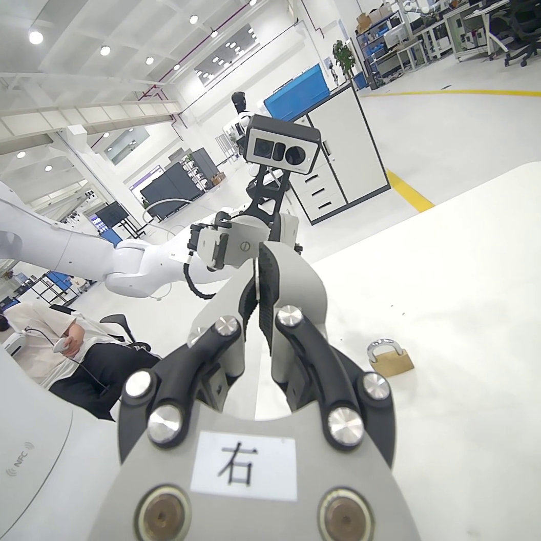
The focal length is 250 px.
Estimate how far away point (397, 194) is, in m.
2.064
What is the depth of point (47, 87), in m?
4.214
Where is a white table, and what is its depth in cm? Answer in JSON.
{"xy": [482, 288], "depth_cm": 30.5}
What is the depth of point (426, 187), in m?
1.894
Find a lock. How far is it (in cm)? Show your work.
Location: (390, 358)
Edges: (371, 366), (405, 349)
Apparent size = sqrt((405 - 371)**2 + (366 - 349)**2) = 38 px
True size ~ 4.5 cm
Distance = focal length * true size / apparent size = 250 * 4.5 / 38 = 29.6 cm
